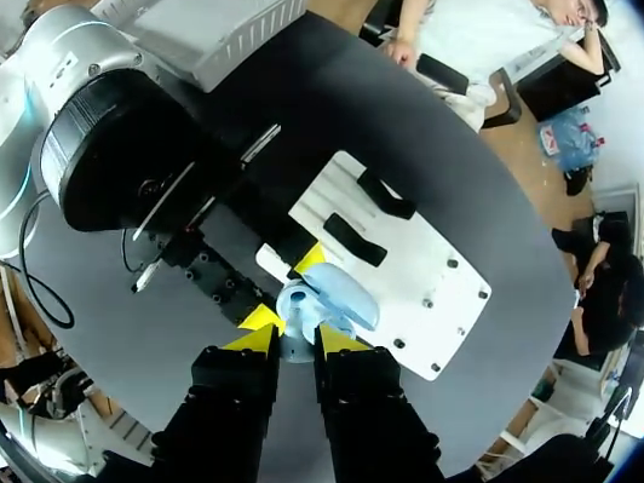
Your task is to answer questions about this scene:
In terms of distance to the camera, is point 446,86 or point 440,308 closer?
point 440,308

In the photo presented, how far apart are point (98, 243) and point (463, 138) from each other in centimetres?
53.0

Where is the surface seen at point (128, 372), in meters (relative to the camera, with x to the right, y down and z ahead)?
(-0.262, 0.185, 0.244)

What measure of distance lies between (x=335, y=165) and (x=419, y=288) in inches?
7.02

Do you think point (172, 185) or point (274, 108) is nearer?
point (172, 185)

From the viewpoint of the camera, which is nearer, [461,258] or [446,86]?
[461,258]

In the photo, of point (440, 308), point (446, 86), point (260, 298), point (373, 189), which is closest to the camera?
point (260, 298)

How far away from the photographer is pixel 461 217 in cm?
31.6

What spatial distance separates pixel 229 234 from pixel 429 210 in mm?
244

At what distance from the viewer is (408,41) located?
1.686 ft

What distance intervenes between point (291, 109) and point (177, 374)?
36.3 cm

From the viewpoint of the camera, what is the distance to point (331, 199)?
279mm

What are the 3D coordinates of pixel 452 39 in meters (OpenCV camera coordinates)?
(0.394, -0.581, 0.498)

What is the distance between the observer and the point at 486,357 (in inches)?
12.95

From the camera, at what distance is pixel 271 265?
270mm

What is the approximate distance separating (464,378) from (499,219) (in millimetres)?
255

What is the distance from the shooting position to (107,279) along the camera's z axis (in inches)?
9.48

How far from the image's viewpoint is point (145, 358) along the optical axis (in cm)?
24.9

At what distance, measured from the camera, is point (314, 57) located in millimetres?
284

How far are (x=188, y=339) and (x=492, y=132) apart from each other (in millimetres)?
1709

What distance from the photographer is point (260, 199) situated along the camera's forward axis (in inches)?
5.29

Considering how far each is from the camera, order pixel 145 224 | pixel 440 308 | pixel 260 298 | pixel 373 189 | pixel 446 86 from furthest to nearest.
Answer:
pixel 446 86 > pixel 440 308 > pixel 373 189 > pixel 260 298 > pixel 145 224

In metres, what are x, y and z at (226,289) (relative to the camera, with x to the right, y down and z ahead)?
(-0.052, 0.027, 0.134)
